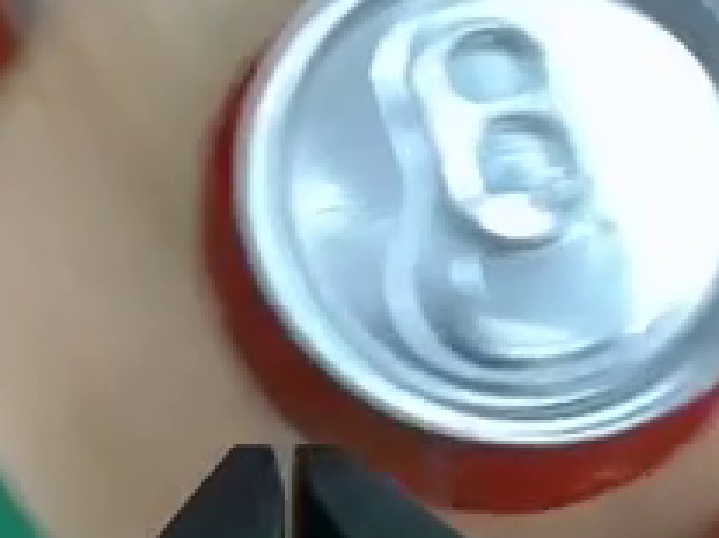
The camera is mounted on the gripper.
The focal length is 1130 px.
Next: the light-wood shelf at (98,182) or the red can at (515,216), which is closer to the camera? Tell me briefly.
Going with the red can.
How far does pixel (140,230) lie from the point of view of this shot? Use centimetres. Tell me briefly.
Depth: 23.8 cm.
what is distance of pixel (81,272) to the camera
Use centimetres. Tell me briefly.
23.5 cm from the camera.
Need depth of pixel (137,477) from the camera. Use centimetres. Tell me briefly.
It's about 22.8 cm away.
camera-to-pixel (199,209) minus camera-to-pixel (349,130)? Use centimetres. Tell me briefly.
Around 12.4 cm deeper.
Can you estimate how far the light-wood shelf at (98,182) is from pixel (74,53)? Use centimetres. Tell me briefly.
The distance is about 3.0 cm.
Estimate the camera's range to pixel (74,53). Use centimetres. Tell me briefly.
I'd say 24.5 cm.
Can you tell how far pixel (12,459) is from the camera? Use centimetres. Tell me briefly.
Estimated at 22.7 cm.
